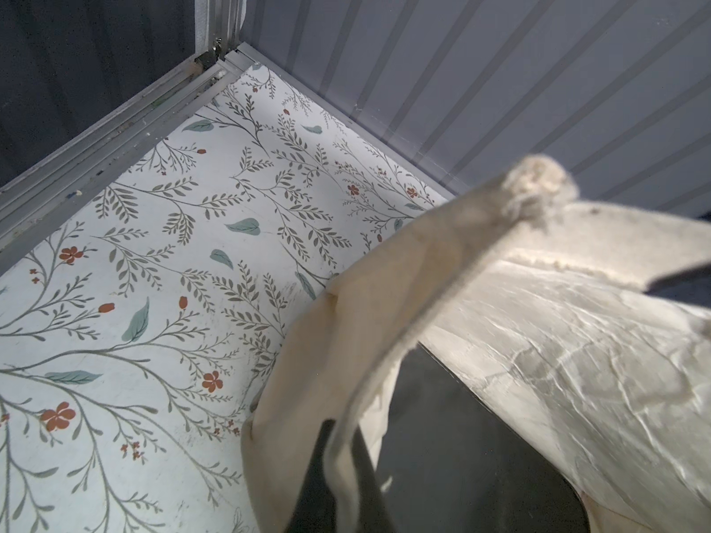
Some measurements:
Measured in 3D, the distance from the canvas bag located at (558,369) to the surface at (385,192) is 26 cm.
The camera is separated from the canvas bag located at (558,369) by 22 cm.
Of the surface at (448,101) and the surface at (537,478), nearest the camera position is the surface at (537,478).
